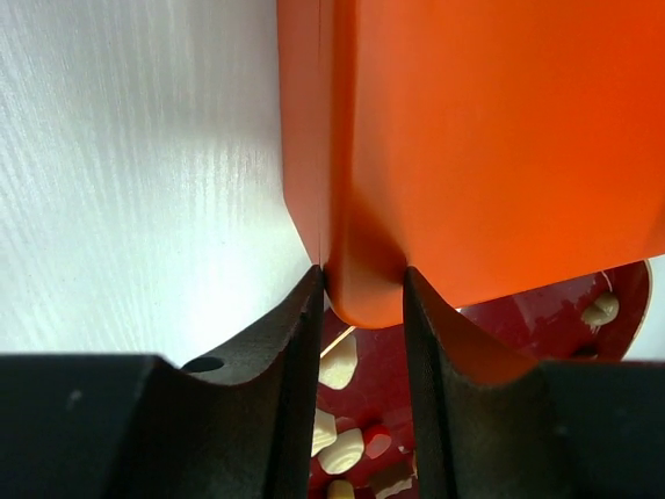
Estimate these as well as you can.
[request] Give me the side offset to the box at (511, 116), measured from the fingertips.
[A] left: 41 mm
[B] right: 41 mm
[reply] [B] right: 41 mm
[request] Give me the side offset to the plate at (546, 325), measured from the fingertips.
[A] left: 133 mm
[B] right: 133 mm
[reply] [B] right: 133 mm
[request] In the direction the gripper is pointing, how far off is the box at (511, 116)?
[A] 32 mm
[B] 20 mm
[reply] [B] 20 mm
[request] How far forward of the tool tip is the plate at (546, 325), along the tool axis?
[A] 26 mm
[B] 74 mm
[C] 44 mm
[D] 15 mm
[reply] [B] 74 mm
